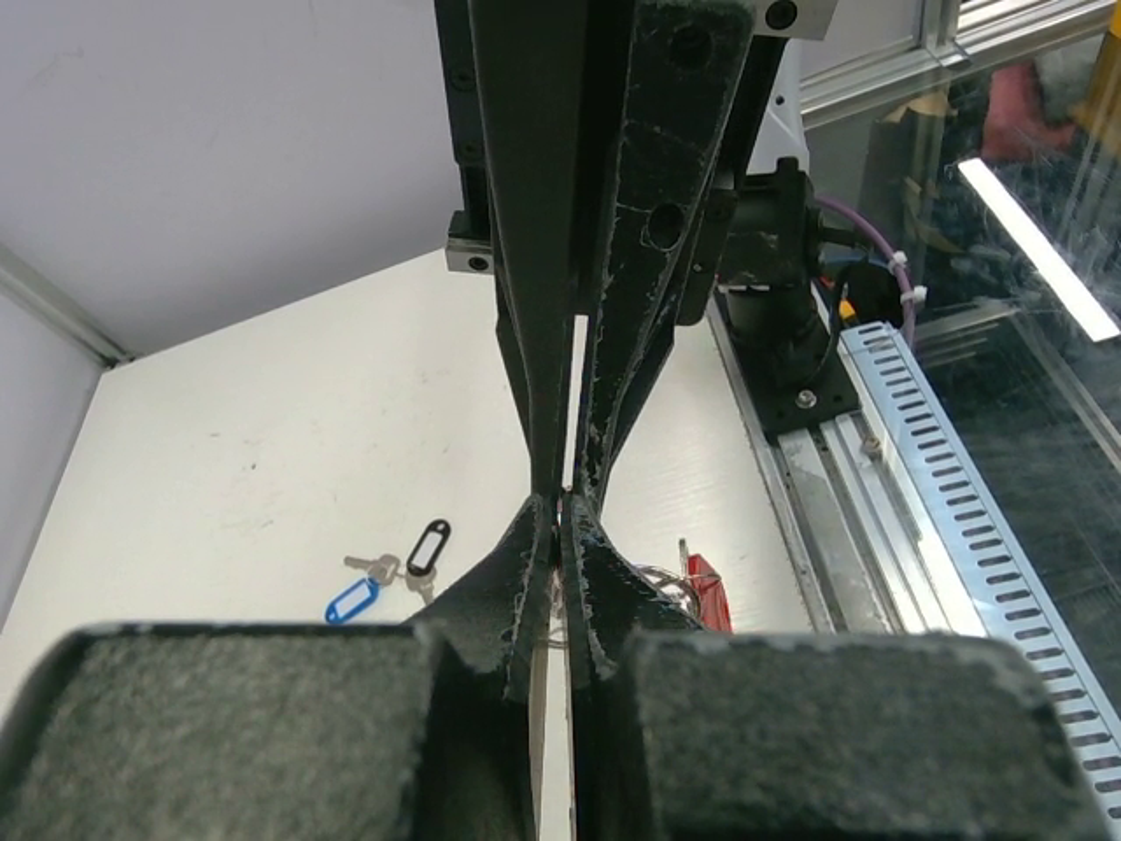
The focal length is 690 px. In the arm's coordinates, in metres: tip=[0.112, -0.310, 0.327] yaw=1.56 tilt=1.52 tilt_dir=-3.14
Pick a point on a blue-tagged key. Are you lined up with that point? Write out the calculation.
Blue-tagged key: pixel (359, 594)
Going straight down, the gripper lands at: (747, 770)
Gap right in the image: about -0.272 m
Gap up in the image: about 0.135 m
Image right, in the arm's axes = (cos(yaw), sin(yaw)) = (cos(1.56), sin(1.56)) = (0.011, 1.000)
Image up, in the arm's axes = (-sin(yaw), cos(yaw)) = (-1.000, 0.011)
Move = gap right * image right + gap up * image up = -0.272 * (0.011, 1.000) + 0.135 * (-1.000, 0.011) = (-0.138, -0.271) m
Goal = tip + move = (0.112, -0.310) + (-0.138, -0.271) = (-0.026, -0.581) m
Distance to move = sqrt((-0.138)^2 + (-0.271)^2) = 0.304 m
Lined up (within 0.02 m)? 0.304 >= 0.02, so no
